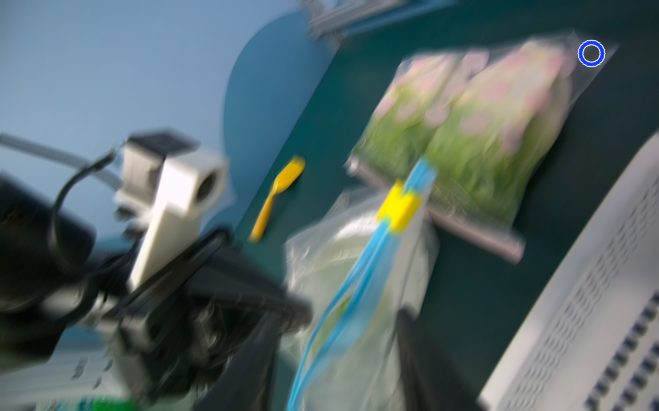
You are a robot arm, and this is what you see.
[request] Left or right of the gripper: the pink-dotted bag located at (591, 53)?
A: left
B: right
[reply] B: right
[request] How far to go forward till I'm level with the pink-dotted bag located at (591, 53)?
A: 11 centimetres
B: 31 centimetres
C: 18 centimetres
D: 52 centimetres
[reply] C: 18 centimetres
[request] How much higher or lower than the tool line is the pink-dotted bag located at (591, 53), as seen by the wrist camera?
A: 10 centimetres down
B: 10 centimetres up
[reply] B: 10 centimetres up
